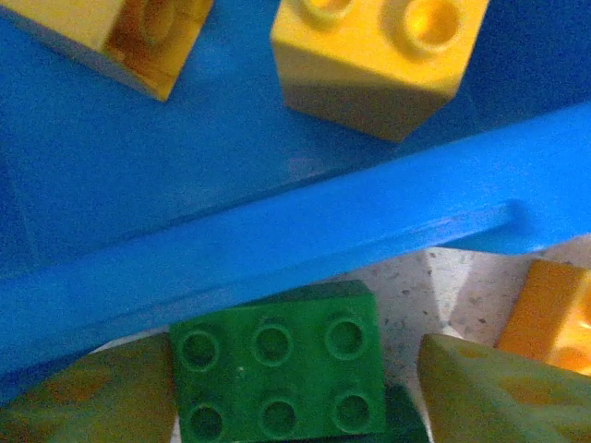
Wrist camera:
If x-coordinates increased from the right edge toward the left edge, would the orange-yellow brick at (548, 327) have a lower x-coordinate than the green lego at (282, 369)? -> yes
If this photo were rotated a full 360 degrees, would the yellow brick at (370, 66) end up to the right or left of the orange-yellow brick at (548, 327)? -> left
